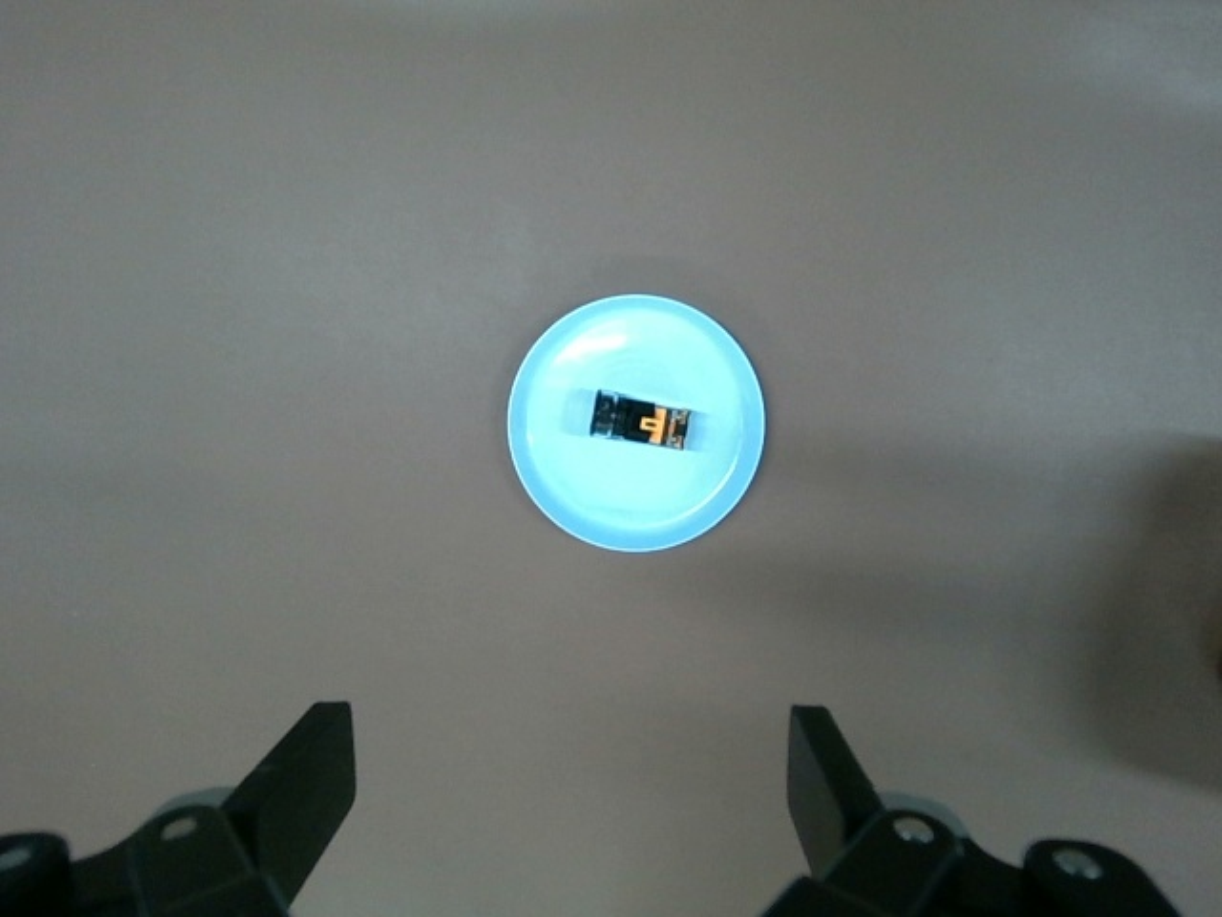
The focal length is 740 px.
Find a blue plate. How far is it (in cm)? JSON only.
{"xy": [621, 495], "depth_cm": 55.8}
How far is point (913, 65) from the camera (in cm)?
50.8
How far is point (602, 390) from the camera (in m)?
0.548
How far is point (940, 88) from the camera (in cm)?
50.9
